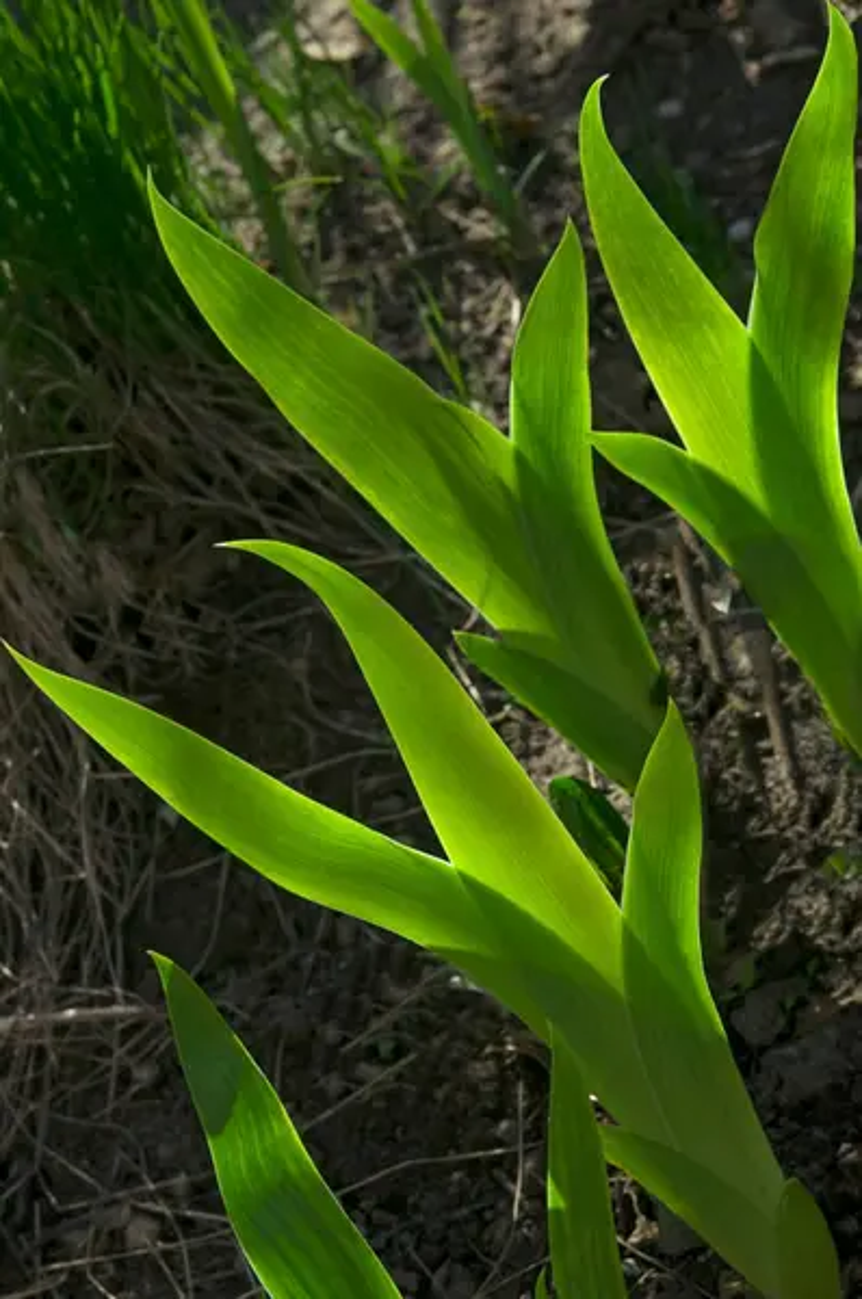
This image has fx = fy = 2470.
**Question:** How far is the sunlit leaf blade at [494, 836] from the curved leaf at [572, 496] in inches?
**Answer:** 4 inches

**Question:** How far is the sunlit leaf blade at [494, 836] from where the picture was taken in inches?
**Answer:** 21 inches

